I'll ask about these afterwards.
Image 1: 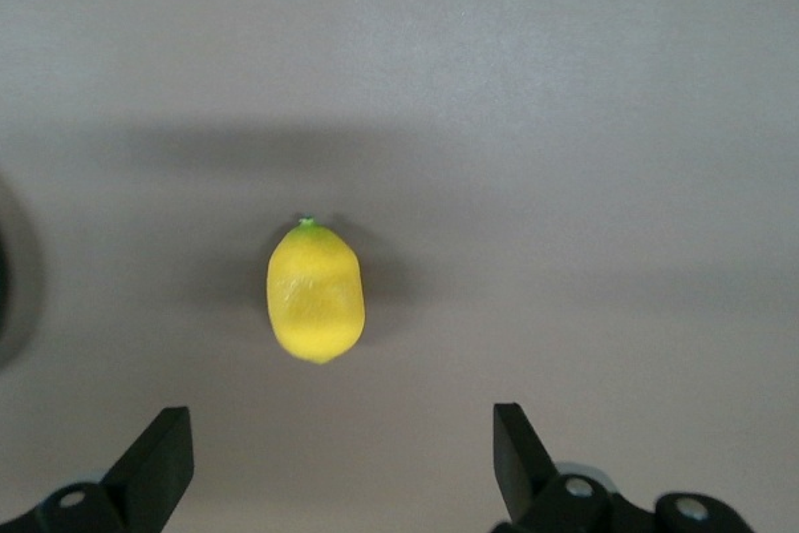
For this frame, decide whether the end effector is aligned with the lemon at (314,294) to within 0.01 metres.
no

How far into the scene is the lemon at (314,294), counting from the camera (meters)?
About 0.303 metres.

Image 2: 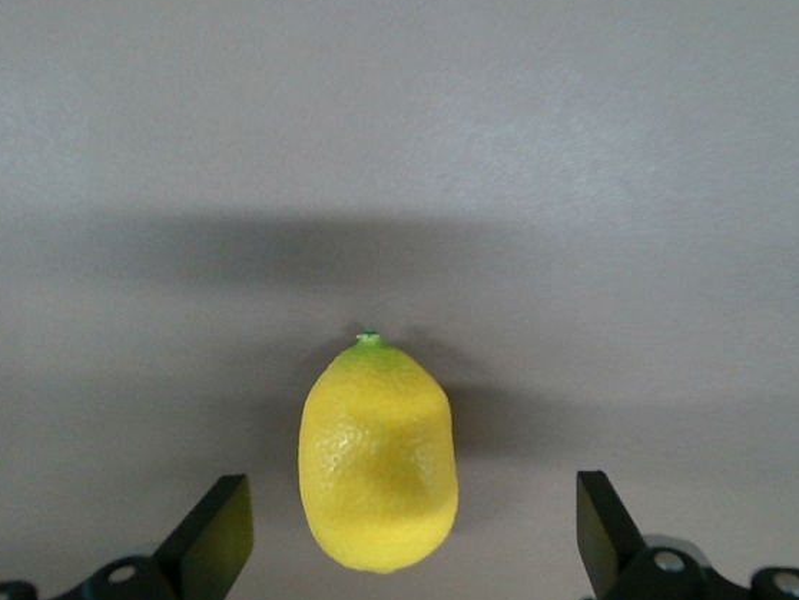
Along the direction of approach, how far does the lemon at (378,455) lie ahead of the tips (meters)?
0.025 metres in the pointing direction.

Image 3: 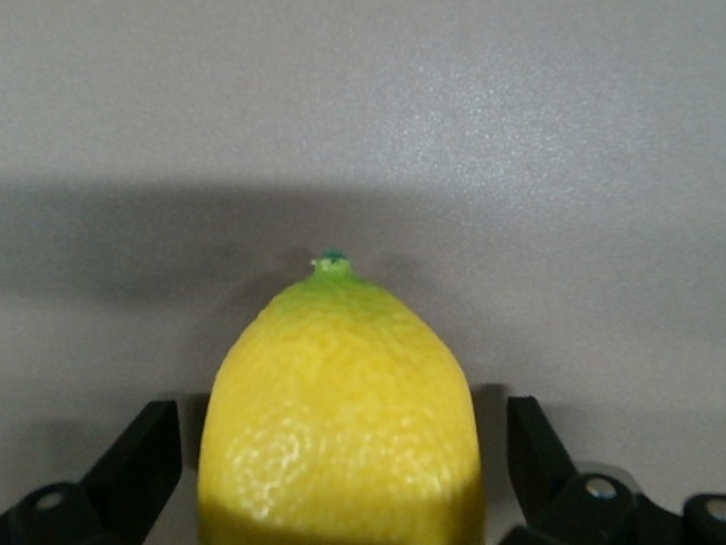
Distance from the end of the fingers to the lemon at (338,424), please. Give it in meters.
The gap is 0.067 metres.

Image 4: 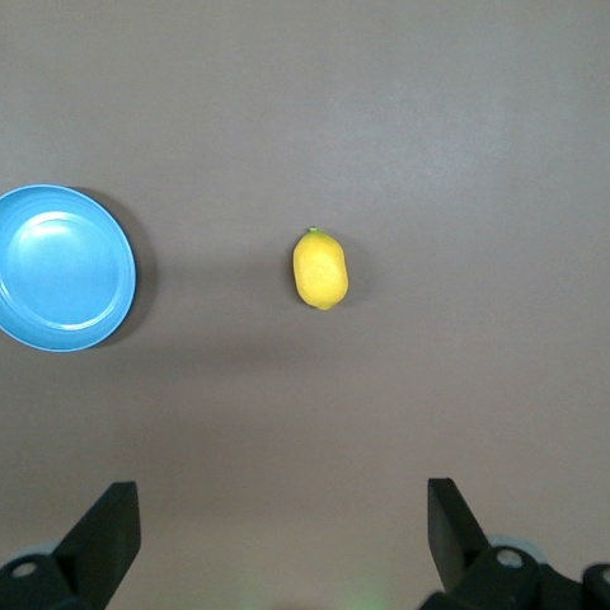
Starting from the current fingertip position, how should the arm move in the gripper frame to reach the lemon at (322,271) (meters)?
About 0.020 metres to the right, 0.055 metres up and 0.377 metres forward.

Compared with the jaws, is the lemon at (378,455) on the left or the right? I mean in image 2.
The answer is left.

